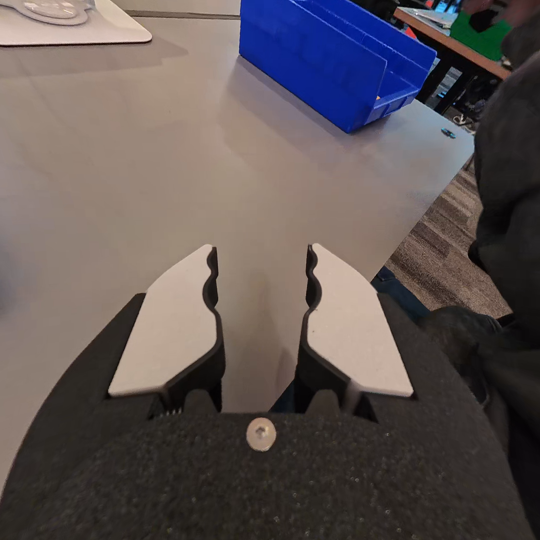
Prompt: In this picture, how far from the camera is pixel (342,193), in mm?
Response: about 311 mm

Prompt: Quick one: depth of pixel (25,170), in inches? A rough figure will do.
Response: about 8 in

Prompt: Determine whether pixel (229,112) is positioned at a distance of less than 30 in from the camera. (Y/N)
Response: Y

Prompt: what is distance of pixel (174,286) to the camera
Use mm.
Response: about 94 mm

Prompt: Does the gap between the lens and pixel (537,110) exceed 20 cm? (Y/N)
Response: Y

